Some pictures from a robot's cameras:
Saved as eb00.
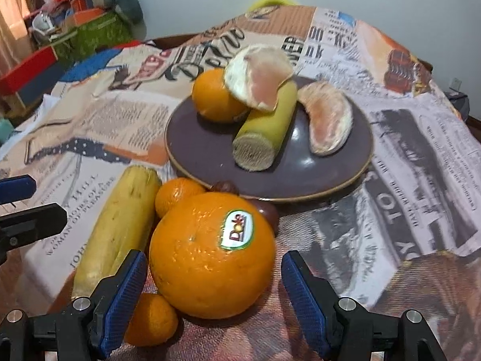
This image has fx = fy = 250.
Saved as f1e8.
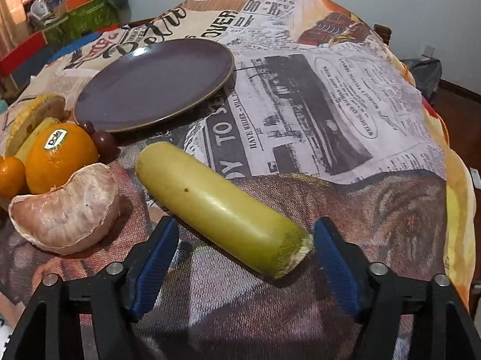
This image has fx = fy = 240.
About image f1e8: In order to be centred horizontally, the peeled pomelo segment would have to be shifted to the right.
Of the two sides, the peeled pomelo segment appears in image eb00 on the right.
